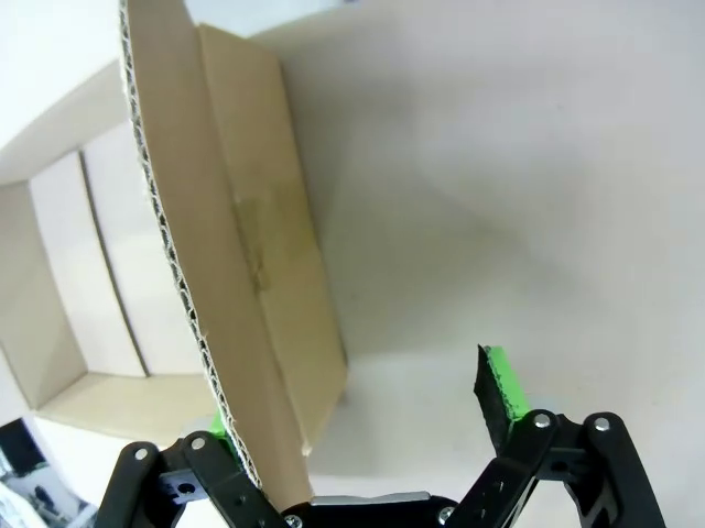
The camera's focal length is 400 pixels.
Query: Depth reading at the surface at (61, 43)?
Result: Around 17 cm.
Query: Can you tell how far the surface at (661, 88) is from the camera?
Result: Looks like 20 cm.
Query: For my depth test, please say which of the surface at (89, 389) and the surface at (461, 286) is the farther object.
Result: It would be the surface at (89, 389).
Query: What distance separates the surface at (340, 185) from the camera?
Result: The surface at (340, 185) sits about 28 cm away.
